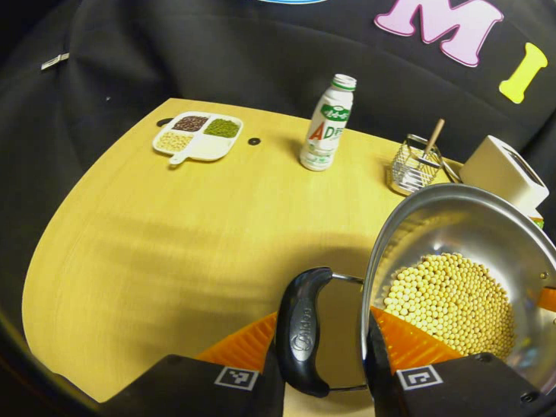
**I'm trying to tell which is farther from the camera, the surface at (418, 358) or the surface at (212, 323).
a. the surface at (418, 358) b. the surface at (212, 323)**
b

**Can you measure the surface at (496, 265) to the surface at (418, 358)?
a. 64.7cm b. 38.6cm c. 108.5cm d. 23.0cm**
d

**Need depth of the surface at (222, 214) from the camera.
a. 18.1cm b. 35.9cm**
b

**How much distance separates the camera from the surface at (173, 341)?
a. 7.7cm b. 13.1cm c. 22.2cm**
c

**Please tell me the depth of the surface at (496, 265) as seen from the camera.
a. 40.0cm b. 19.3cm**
b

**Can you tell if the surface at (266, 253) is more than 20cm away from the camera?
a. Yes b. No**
a

